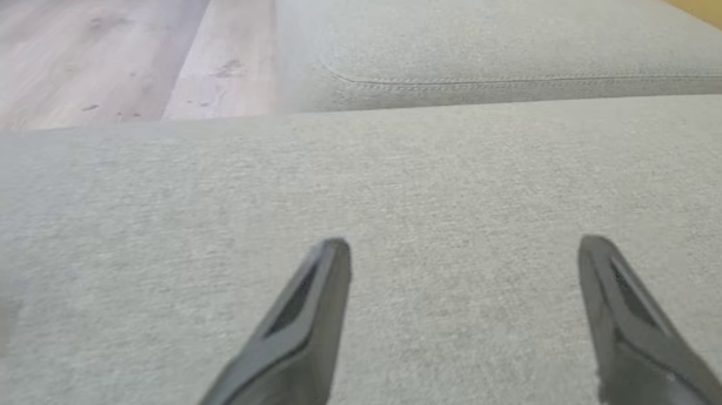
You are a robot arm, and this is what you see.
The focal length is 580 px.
Out of the spot at pixel column 283, row 157 and the spot at pixel column 497, row 65, which is closer in?
Answer:
the spot at pixel column 283, row 157
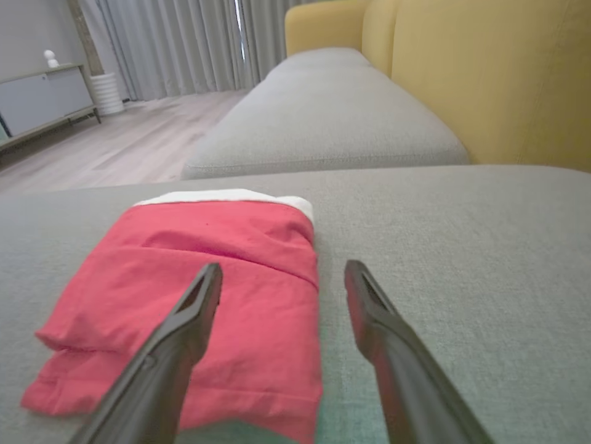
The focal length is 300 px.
Out of the spot at pixel column 199, row 170 and the spot at pixel column 522, row 312, which is closer in?
Answer:
the spot at pixel column 522, row 312
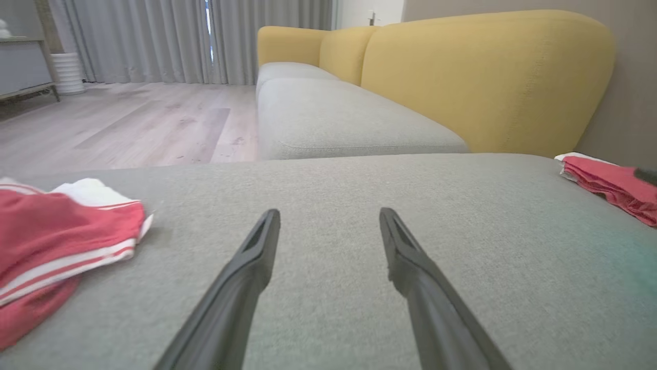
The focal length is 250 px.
Out of the spot at pixel column 358, row 160 and the spot at pixel column 217, row 173, which is closer in?
Answer:
the spot at pixel column 217, row 173
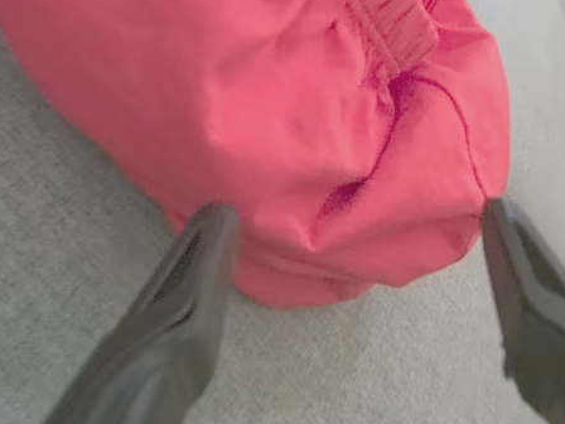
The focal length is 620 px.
Out of the spot at pixel column 259, row 9 and the spot at pixel column 44, row 300, which is closer in?
Answer:
the spot at pixel column 259, row 9
